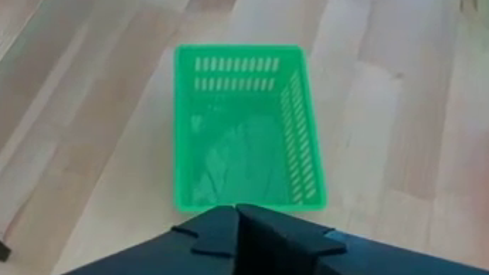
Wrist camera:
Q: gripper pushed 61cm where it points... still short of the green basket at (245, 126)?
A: No.
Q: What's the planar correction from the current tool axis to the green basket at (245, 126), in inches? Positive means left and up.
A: (-1.7, -2.8)
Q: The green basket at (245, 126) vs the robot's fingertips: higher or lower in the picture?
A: Higher.
